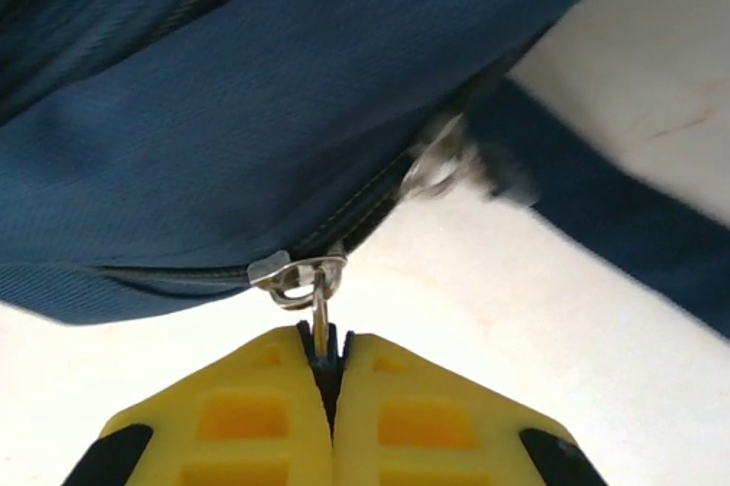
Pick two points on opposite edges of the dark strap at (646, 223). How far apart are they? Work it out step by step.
Physical size ≈ 2.2 cm
Endpoints: (618, 267), (665, 195)
Size in pixels = sqrt((665 - 618)^2 + (267 - 195)^2) = 86 px
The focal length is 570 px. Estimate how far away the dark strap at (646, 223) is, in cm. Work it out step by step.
Depth = focal length * physical size / size in pixels = 570 * 2.2 / 86 = 14.6 cm
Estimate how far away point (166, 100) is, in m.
0.079
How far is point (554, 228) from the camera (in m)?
0.152
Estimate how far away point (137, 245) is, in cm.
8.8
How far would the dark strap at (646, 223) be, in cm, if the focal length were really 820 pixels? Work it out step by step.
Depth = focal length * physical size / size in pixels = 820 * 2.2 / 86 = 21.0 cm
